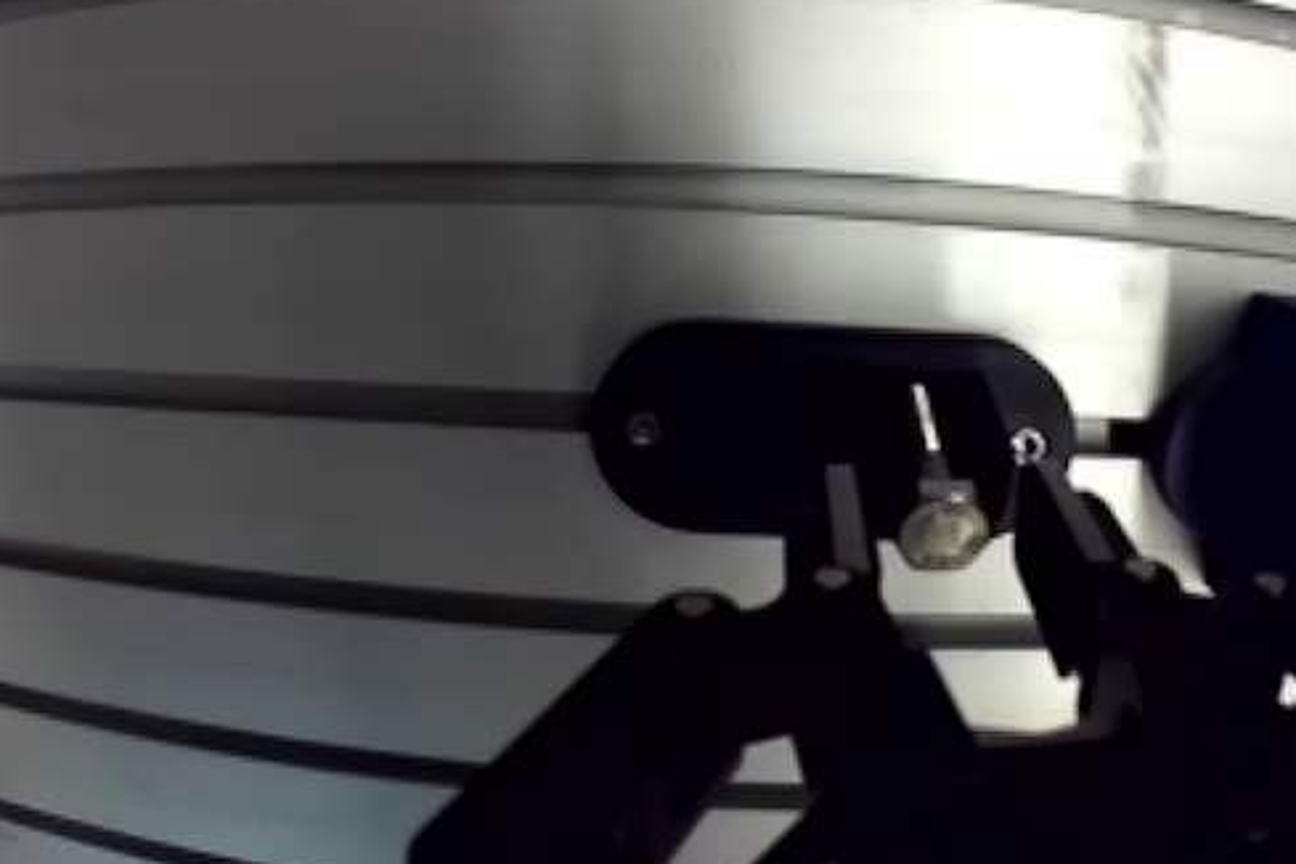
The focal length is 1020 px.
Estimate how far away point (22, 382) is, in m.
0.22
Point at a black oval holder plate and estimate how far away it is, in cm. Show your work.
Position in the image: (738, 401)
Opposite edges: (589, 420), (1070, 444)
Size in pixels = sqrt((1070 - 589)**2 + (444 - 420)**2) = 482 px
Real size ~ 10.4 cm
Depth = focal length * real size / size in pixels = 1020 * 10.4 / 482 = 22.0 cm
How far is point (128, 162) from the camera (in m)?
0.20
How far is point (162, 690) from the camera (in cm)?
23.9
